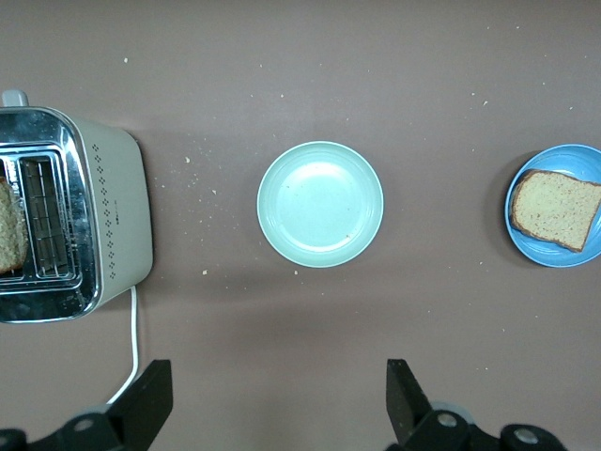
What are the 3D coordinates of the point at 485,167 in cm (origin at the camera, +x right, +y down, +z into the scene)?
(29.4, -10.0, 58.8)

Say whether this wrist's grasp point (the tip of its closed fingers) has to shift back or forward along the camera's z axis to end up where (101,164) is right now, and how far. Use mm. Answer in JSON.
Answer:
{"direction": "forward", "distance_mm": 276}

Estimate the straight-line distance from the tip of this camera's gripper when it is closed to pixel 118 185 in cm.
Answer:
40.9

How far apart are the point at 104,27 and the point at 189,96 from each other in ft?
0.53

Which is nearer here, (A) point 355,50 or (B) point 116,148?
(B) point 116,148

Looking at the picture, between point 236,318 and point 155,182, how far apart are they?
25.9 centimetres

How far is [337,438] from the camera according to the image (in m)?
0.65

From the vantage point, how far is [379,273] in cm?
60.8

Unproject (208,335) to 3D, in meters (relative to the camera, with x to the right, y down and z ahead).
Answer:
(-0.163, 0.181, 0.618)

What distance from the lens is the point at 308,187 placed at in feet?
1.92

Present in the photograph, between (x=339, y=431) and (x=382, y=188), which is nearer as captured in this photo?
(x=382, y=188)

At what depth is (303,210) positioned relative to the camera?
0.59 metres

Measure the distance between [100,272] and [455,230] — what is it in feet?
1.72

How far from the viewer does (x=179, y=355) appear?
62.1 centimetres

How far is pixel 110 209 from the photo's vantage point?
0.45 metres

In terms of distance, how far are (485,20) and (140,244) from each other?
0.63 m

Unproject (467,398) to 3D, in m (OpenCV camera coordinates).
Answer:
(0.290, 0.300, 0.639)

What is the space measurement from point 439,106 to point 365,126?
0.12 meters

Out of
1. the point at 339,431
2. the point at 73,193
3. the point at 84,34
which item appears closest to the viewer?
the point at 73,193

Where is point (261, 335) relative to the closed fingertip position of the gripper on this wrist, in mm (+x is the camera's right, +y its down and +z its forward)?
(-62, 119, 455)

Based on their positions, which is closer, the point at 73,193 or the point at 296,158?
the point at 73,193

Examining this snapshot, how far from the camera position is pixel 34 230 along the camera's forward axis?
418mm

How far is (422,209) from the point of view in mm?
595

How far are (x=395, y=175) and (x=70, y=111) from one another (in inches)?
20.69

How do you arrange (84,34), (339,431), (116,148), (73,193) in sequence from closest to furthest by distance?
(73,193) < (116,148) < (84,34) < (339,431)

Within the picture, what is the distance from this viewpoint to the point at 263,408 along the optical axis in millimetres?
636

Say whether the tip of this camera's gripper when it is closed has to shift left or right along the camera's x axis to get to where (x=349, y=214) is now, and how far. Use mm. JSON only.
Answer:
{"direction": "right", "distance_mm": 85}
